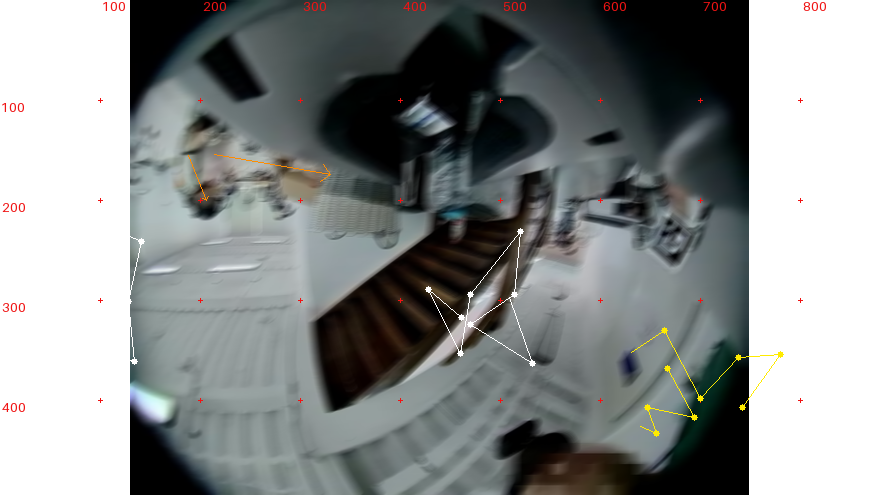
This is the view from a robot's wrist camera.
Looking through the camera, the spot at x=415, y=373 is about 1.05 metres away.
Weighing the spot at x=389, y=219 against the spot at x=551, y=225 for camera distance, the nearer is the spot at x=389, y=219.
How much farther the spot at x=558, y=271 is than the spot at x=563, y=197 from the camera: 1.44 metres.
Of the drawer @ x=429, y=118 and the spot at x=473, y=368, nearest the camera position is the drawer @ x=429, y=118.
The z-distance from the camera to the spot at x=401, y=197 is 1.44 metres.
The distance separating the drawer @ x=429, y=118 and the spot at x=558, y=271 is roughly 6.27 metres.
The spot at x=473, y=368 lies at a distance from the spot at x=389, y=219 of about 1.47 metres.
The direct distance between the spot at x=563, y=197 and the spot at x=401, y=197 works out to 4.23 metres.
